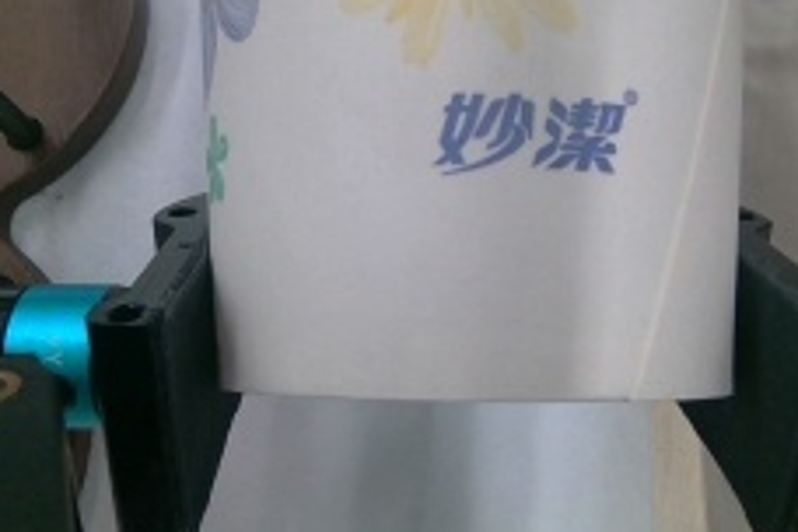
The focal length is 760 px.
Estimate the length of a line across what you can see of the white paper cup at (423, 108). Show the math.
Real size ≈ 4.4 cm
Edge pixels: (211, 108), (736, 108)
Size in the image = 736 - 211 = 525 px
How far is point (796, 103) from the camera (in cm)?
34.1
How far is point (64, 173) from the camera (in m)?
0.185
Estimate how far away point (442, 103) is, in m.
0.054
